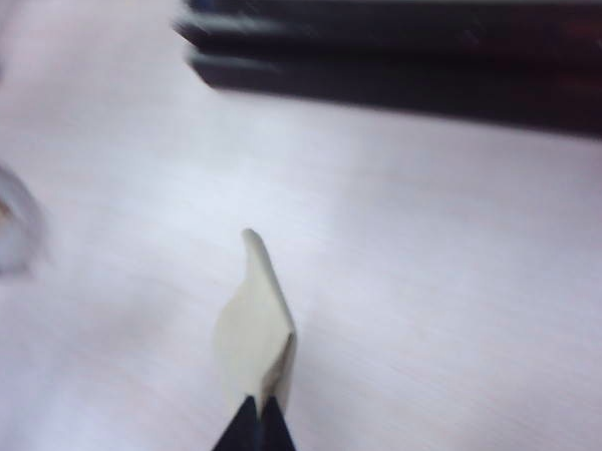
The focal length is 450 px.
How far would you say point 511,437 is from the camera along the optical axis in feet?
0.61

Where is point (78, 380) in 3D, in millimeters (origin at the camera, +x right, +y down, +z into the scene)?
(-144, 101, 299)

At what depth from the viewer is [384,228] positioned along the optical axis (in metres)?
0.24

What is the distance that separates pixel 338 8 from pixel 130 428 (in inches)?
10.26

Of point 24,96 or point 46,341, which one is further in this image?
point 24,96

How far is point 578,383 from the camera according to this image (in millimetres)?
181

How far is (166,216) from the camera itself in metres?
0.31

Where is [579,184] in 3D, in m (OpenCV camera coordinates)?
(0.123, -0.018, 0.202)

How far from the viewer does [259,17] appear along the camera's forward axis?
0.834 ft

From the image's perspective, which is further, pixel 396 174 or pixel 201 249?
pixel 201 249

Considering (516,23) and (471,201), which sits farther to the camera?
(471,201)

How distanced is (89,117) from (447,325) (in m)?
0.32

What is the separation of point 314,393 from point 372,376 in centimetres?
3.2

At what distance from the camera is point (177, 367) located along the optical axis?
0.881 ft

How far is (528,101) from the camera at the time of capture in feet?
0.66

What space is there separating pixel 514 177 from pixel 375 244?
0.239 ft

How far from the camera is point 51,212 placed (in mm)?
362

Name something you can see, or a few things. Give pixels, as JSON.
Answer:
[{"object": "tissue", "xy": [255, 331]}]
